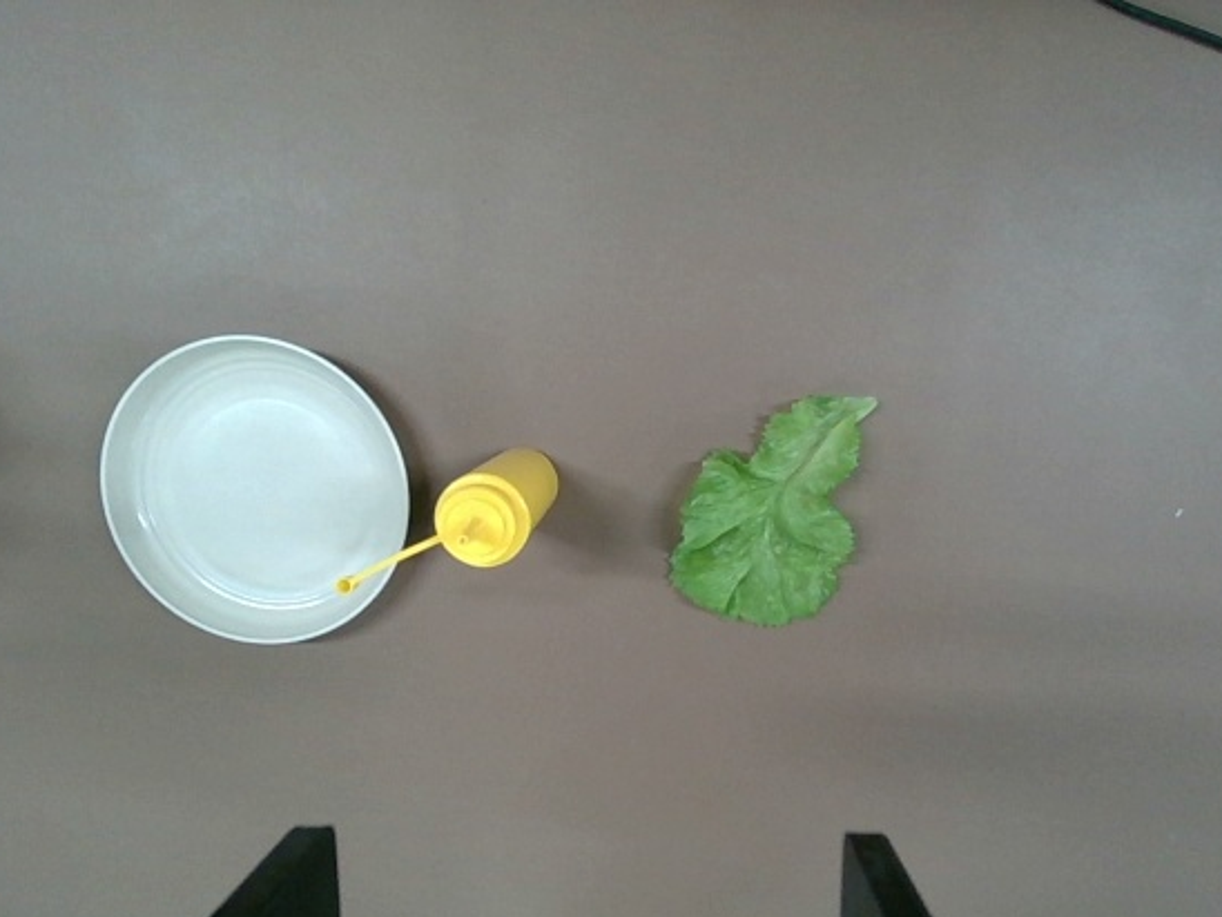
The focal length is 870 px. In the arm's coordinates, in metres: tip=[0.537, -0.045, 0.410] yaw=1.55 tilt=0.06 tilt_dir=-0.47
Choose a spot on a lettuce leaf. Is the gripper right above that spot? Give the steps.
Lettuce leaf: pixel (765, 545)
Where the gripper would land: (647, 524)
Gap right in the image: about 0.077 m
Gap up in the image: about -0.012 m
Image right, in the arm's axes = (cos(yaw), sin(yaw)) = (cos(1.55), sin(1.55)) = (0.021, 1.000)
Image up, in the arm's axes = (-sin(yaw), cos(yaw)) = (-1.000, 0.021)
Move = gap right * image right + gap up * image up = 0.077 * (0.021, 1.000) + (-0.012) * (-1.000, 0.021) = (0.014, 0.077) m
Target = tip + move = (0.537, -0.045) + (0.014, 0.077) = (0.551, 0.032) m
Length of the move = sqrt(0.014^2 + 0.077^2) = 0.078 m
Lined up (within 0.02 m)? 0.078 >= 0.02, so no
